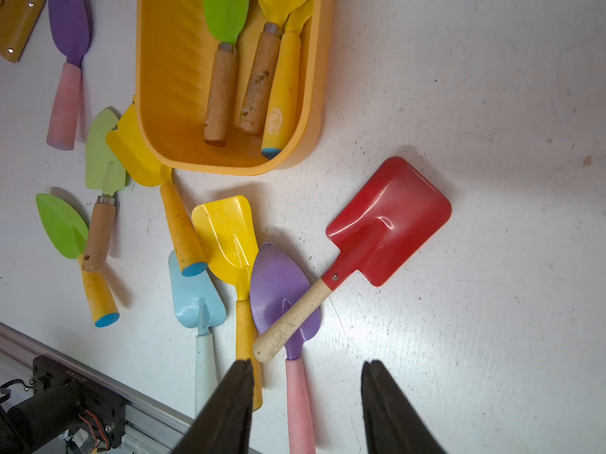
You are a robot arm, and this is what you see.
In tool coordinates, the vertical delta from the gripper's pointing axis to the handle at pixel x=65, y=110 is 68 mm up.
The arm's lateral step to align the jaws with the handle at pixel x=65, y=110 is 312 mm left.
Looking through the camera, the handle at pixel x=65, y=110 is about 321 mm away.
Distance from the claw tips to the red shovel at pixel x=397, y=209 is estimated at 152 mm.
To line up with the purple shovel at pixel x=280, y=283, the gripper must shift left.
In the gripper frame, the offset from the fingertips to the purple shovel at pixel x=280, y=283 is 35 mm left, 71 mm down and 144 mm forward.
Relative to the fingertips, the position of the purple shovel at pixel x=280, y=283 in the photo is higher.
